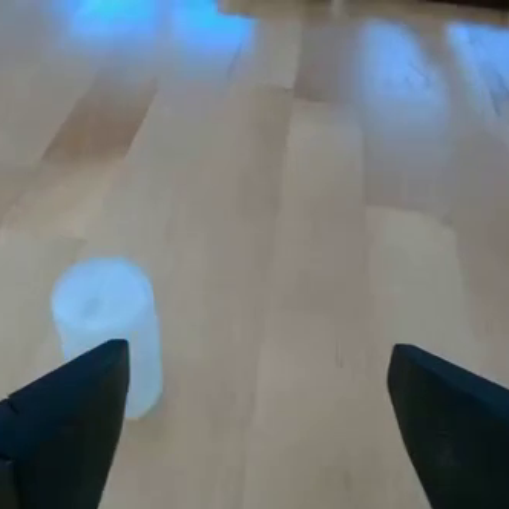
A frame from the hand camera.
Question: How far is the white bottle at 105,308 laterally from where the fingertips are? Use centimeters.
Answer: Left by 4.4 centimeters.

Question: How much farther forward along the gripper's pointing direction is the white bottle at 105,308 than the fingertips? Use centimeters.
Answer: 4.2 centimeters.

